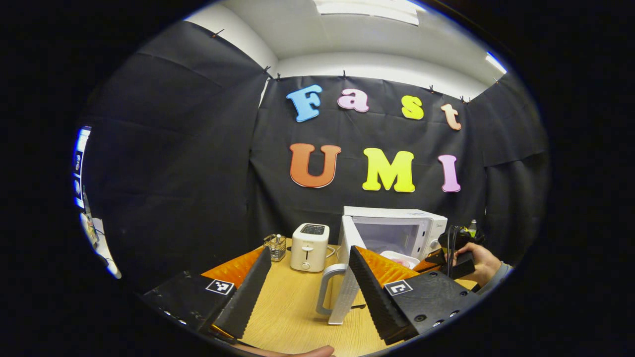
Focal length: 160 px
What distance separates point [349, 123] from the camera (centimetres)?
95
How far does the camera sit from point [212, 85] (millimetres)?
577
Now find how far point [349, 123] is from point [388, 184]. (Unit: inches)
20
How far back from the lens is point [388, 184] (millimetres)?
878
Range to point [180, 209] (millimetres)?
529
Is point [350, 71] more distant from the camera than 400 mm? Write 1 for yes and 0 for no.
1
